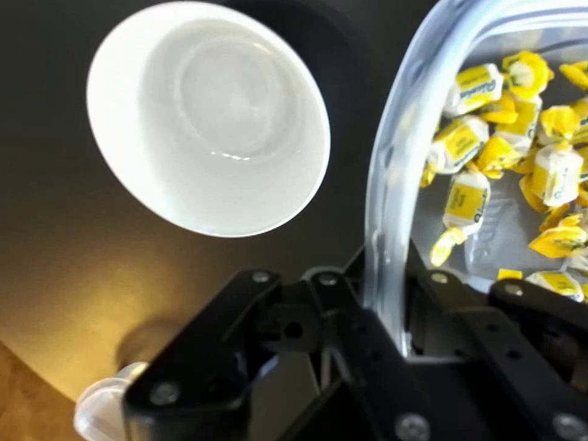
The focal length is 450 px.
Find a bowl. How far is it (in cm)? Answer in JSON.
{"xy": [240, 202], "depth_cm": 35.1}
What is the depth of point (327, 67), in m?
0.333
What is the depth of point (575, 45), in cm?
18.2
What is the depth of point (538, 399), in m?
0.074
